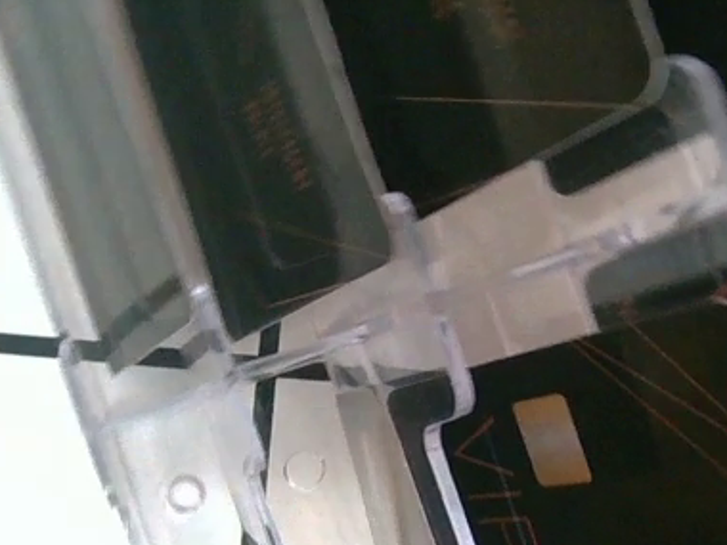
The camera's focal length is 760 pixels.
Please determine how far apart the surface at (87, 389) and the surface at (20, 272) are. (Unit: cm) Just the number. 2.6
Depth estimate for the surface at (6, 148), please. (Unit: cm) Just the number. 15.5
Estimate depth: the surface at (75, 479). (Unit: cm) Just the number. 14.7
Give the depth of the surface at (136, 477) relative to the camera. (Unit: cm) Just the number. 14.8
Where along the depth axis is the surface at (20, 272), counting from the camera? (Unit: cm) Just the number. 15.2
